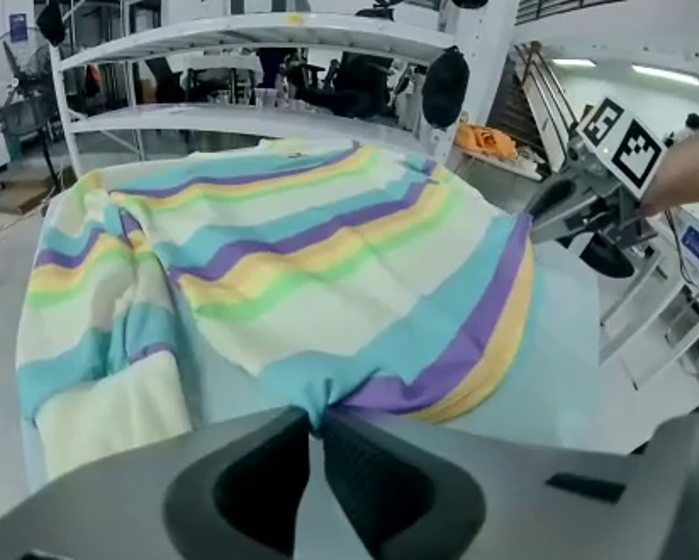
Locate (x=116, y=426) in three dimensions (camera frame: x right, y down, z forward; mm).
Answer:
(-115, 76, 85)

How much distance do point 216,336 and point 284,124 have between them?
3.382 feet

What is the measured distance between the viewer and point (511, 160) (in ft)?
3.100

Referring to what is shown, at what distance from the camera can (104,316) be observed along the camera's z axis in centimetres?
12.6

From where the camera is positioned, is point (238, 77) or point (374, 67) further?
point (238, 77)

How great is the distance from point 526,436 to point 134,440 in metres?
0.224

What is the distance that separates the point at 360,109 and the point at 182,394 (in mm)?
1837

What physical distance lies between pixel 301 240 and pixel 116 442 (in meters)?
0.206

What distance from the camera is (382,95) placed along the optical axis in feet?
4.945

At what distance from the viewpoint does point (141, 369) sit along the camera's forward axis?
0.359 ft

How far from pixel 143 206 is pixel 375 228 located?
9.81 inches

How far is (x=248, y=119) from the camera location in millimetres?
910

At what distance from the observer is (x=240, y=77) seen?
2.394m

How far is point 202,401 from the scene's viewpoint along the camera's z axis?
0.368 feet

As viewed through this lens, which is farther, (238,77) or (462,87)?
(238,77)

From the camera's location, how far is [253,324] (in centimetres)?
14.7

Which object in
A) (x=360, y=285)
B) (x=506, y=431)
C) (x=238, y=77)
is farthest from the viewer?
(x=238, y=77)

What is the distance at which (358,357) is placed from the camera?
5.62 inches

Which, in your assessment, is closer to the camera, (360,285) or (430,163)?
(360,285)

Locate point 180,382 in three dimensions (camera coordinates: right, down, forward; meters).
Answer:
(-0.090, 0.057, 0.114)

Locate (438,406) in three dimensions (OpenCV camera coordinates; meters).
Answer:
(0.052, 0.072, 0.136)

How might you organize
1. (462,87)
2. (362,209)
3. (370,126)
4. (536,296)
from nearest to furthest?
(536,296) < (362,209) < (462,87) < (370,126)

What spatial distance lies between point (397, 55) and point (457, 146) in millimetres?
632
